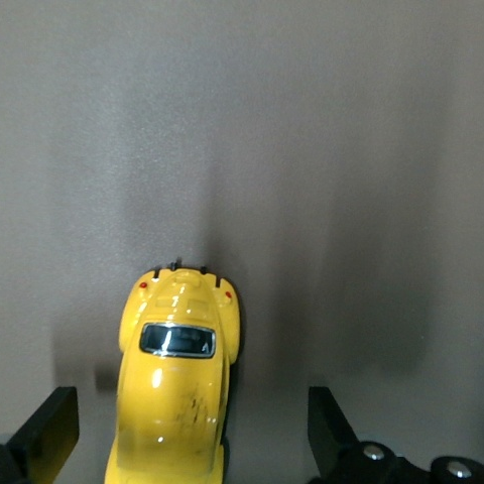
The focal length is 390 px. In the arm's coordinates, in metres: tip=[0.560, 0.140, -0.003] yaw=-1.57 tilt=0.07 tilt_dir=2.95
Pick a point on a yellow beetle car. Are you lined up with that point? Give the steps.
Yellow beetle car: at (173, 387)
Going straight down, the gripper lands at: (194, 394)
Offset right in the picture ≈ -0.004 m
Offset up in the picture ≈ 0.020 m
Picture right, in the arm's axes = (cos(yaw), sin(yaw)) = (cos(-1.57), sin(-1.57)) = (0.001, -1.000)
Picture up, in the arm's axes = (-sin(yaw), cos(yaw)) = (1.000, 0.001)
Move = offset right × picture right + offset up × picture up = -0.004 × (0.001, -1.000) + 0.020 × (1.000, 0.001) = (0.020, 0.004) m
Goal = tip + move = (0.560, 0.140) + (0.020, 0.004) = (0.580, 0.144) m
Length of the move = √(0.020² + 0.004²) = 0.02040 m
Lined up (within 0.02 m)? 0.02040 ≥ 0.02, so no
